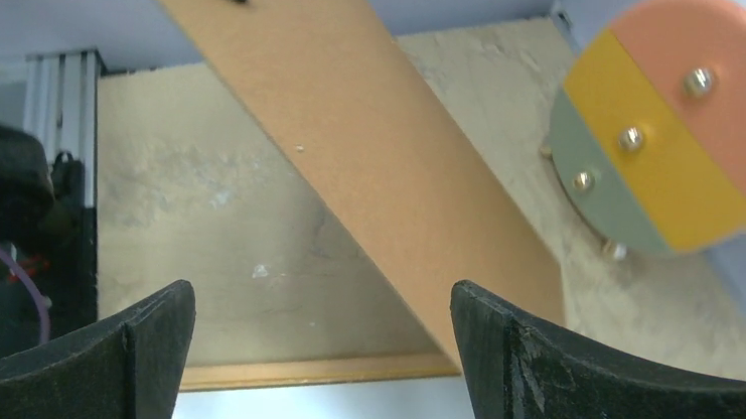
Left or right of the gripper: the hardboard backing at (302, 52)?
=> left
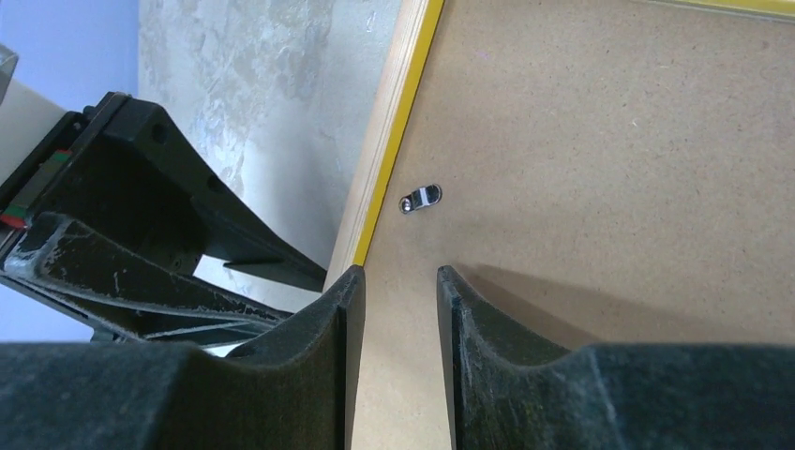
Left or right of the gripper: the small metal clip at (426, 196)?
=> right
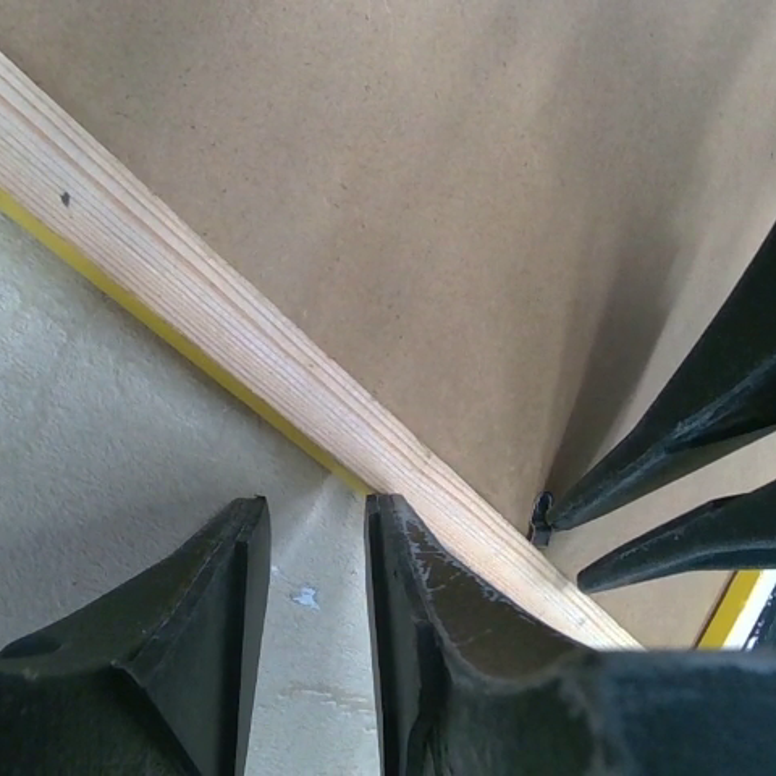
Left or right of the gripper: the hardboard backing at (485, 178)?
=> right
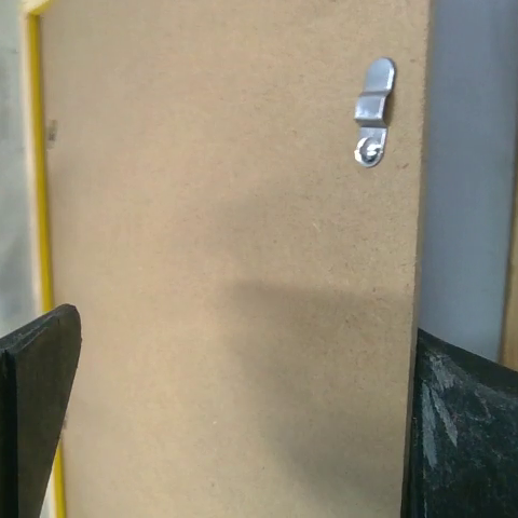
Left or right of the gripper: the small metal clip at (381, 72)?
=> right
